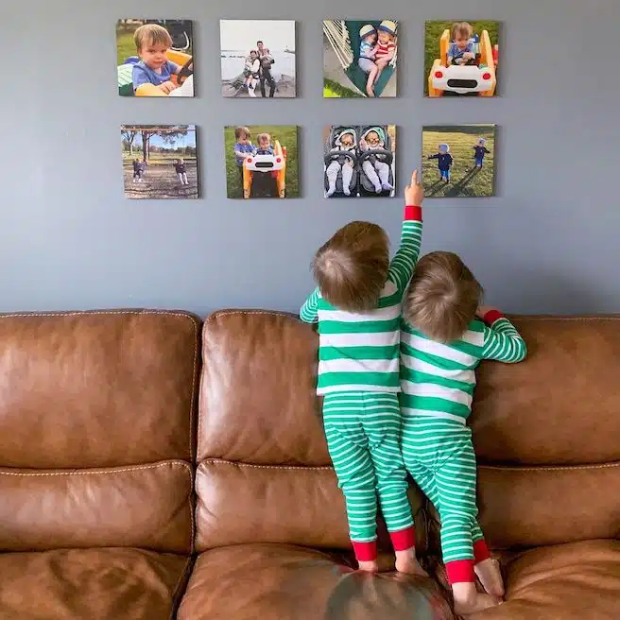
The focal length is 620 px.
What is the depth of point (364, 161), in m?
1.90
